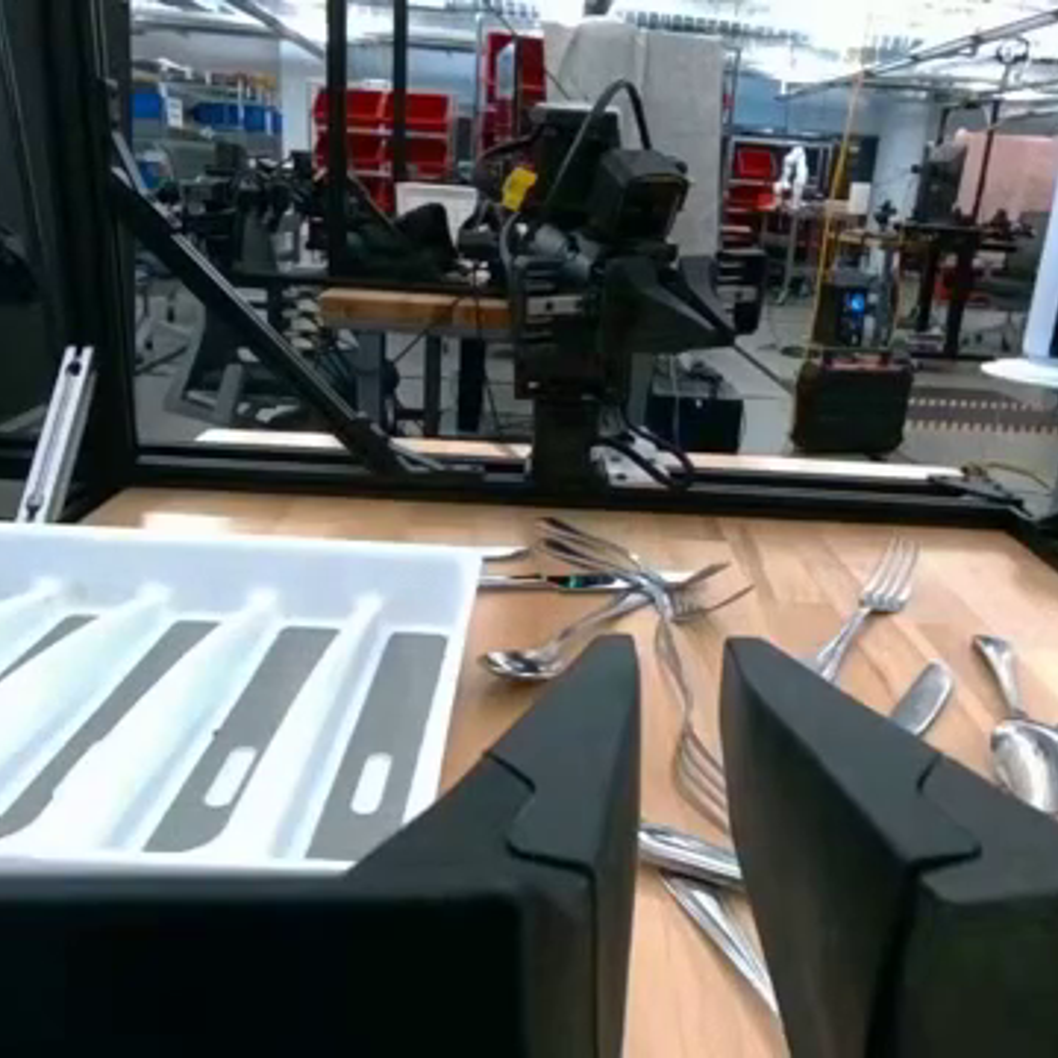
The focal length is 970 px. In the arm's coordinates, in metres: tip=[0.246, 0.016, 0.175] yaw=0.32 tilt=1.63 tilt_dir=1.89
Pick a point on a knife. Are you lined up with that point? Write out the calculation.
Knife: pixel (938, 677)
Where the gripper would land if lowered vertically: below the image
Offset right in the image ≈ 0.195 m
Offset up in the image ≈ 0.365 m
Image right, in the arm's axes = (cos(yaw), sin(yaw)) = (cos(0.32), sin(0.32)) = (0.949, 0.315)
Image up, in the arm's axes = (-sin(yaw), cos(yaw)) = (-0.315, 0.949)
Move = offset right × image right + offset up × image up = 0.195 × (0.949, 0.315) + 0.365 × (-0.315, 0.949) = (0.070, 0.408) m
Goal = tip + move = (0.246, 0.016) + (0.070, 0.408) = (0.316, 0.424) m
Length of the move = √(0.070² + 0.408²) = 0.414 m
Lined up (within 0.02 m)? 0.414 ≥ 0.02, so no
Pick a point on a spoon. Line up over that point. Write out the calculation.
Spoon: pixel (1035, 753)
Where the gripper would land if lowered vertically: below the image
Offset right in the image ≈ 0.213 m
Offset up in the image ≈ 0.289 m
Image right, in the arm's axes = (cos(yaw), sin(yaw)) = (cos(0.32), sin(0.32)) = (0.949, 0.315)
Image up, in the arm's axes = (-sin(yaw), cos(yaw)) = (-0.315, 0.949)
Move = offset right × image right + offset up × image up = 0.213 × (0.949, 0.315) + 0.289 × (-0.315, 0.949) = (0.111, 0.341) m
Goal = tip + move = (0.246, 0.016) + (0.111, 0.341) = (0.357, 0.357) m
Length of the move = √(0.111² + 0.341²) = 0.359 m
Lined up before moving (within 0.02 m)? 0.359 ≥ 0.02, so no
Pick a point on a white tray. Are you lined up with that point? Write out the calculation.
White tray: pixel (42, 695)
Where the gripper would land if lowered vertically: below the image
Offset right in the image ≈ -0.226 m
Offset up in the image ≈ 0.268 m
Image right, in the arm's axes = (cos(yaw), sin(yaw)) = (cos(0.32), sin(0.32)) = (0.949, 0.315)
Image up, in the arm's axes = (-sin(yaw), cos(yaw)) = (-0.315, 0.949)
Move = offset right × image right + offset up × image up = -0.226 × (0.949, 0.315) + 0.268 × (-0.315, 0.949) = (-0.299, 0.183) m
Goal = tip + move = (0.246, 0.016) + (-0.299, 0.183) = (-0.053, 0.199) m
Length of the move = √((-0.299)² + 0.183²) = 0.351 m
Lined up (within 0.02 m)? 0.351 ≥ 0.02, so no
